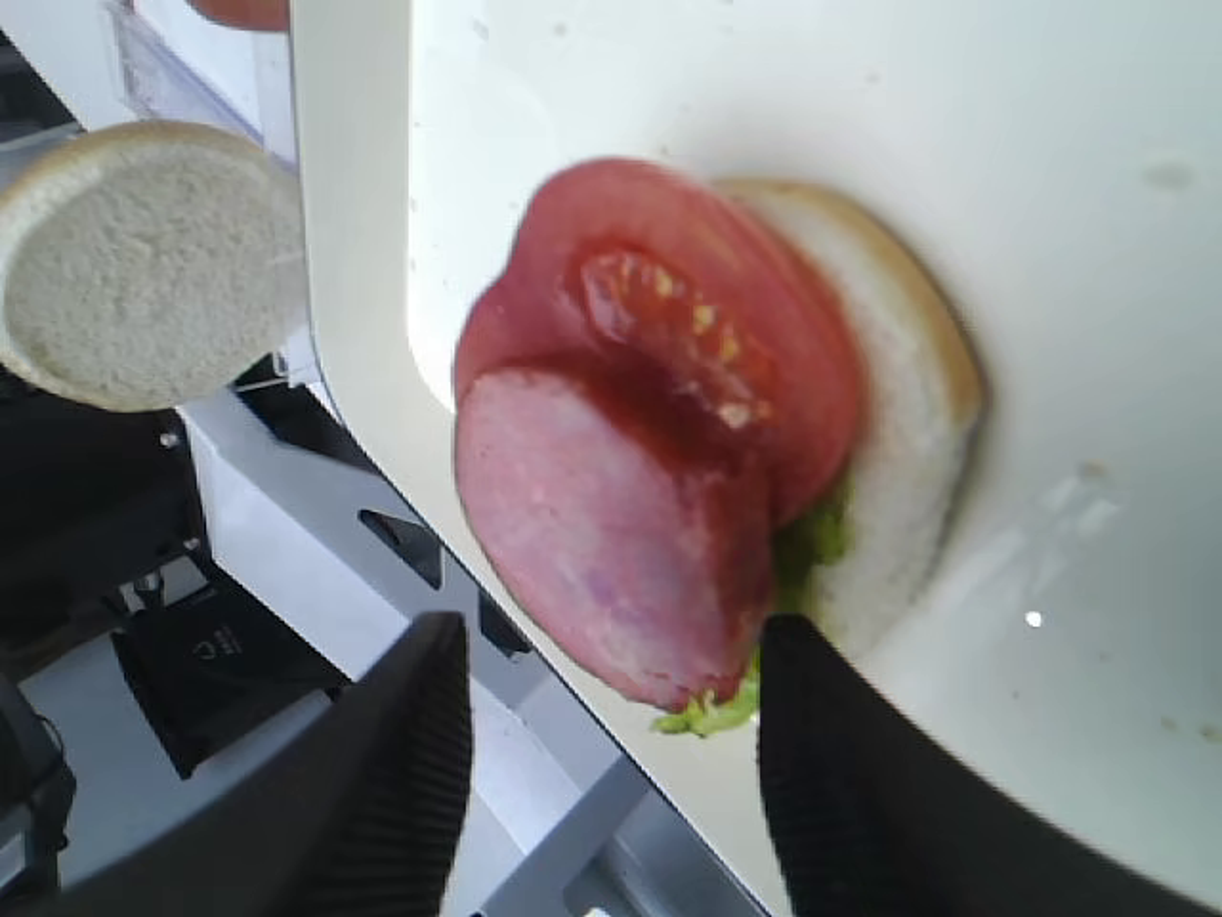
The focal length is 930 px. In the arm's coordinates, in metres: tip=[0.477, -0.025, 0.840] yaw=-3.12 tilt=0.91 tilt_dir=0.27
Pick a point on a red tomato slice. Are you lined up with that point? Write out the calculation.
Red tomato slice: pixel (634, 262)
Going straight down, the gripper lands at: (770, 591)
Error right in the picture ≈ -0.030 m
Error up in the picture ≈ 0.042 m
Picture right, in the arm's axes = (cos(yaw), sin(yaw)) = (cos(-3.12), sin(-3.12)) = (-1.000, -0.022)
Picture up, in the arm's axes = (-sin(yaw), cos(yaw)) = (0.022, -1.000)
Move = error right × picture right + error up × picture up = -0.030 × (-1.000, -0.022) + 0.042 × (0.022, -1.000) = (0.031, -0.041) m
New position = tip + move = (0.477, -0.025) + (0.031, -0.041) = (0.508, -0.066) m
Distance to move = √(0.031² + (-0.041)²) = 0.051 m
Lined up (within 0.02 m)? 0.051 ≥ 0.02, so no
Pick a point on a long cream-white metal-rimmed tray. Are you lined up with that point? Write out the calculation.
Long cream-white metal-rimmed tray: pixel (1033, 142)
Going straight down, the gripper lands at: (770, 591)
Error right in the picture ≈ 0.006 m
Error up in the picture ≈ 0.060 m
Picture right, in the arm's axes = (cos(yaw), sin(yaw)) = (cos(-3.12), sin(-3.12)) = (-1.000, -0.022)
Picture up, in the arm's axes = (-sin(yaw), cos(yaw)) = (0.022, -1.000)
Move = error right × picture right + error up × picture up = 0.006 × (-1.000, -0.022) + 0.060 × (0.022, -1.000) = (-0.005, -0.060) m
New position = tip + move = (0.477, -0.025) + (-0.005, -0.060) = (0.472, -0.085) m
Distance to move = √((-0.005)² + (-0.060)²) = 0.060 m
Lined up (within 0.02 m)? 0.060 ≥ 0.02, so no
